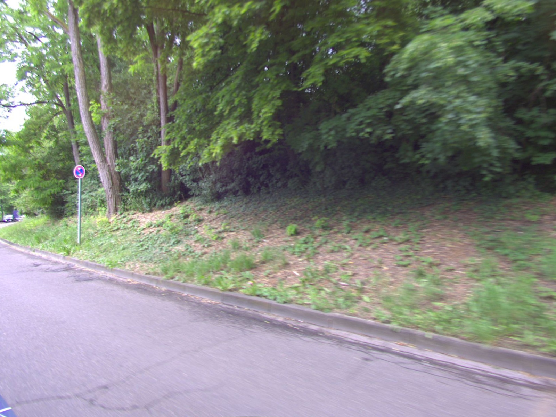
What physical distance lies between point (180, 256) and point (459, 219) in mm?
5826

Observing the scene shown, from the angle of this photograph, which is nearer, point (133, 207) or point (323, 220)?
point (323, 220)

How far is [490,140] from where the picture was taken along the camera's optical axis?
201 inches

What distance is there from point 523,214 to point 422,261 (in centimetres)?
203

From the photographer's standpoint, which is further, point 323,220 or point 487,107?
point 323,220

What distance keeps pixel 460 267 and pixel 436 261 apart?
36 centimetres

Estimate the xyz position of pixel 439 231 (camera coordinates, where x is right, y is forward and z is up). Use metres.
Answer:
(2.76, 6.20, -0.38)

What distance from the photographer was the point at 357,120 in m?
6.02

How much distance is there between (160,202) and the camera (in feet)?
41.5

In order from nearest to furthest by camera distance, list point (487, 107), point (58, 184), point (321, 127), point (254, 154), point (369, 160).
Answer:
1. point (487, 107)
2. point (321, 127)
3. point (369, 160)
4. point (254, 154)
5. point (58, 184)

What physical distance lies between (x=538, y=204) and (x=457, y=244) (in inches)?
75.1

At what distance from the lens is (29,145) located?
20.2 meters

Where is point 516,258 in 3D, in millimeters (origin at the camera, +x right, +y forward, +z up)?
(3217, 4977, -660)

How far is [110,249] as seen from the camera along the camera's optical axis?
975cm

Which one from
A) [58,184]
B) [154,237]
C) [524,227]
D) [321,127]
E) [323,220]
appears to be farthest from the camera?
[58,184]

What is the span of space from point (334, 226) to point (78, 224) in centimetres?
1221

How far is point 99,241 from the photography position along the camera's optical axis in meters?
10.6

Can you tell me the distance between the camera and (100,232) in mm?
11632

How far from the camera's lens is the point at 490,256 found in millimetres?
4989

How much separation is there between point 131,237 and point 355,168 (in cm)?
690

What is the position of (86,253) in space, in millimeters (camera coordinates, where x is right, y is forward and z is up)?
(-5650, 9821, -1297)

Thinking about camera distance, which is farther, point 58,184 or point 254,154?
point 58,184

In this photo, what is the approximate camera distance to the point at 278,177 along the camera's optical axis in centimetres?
1182
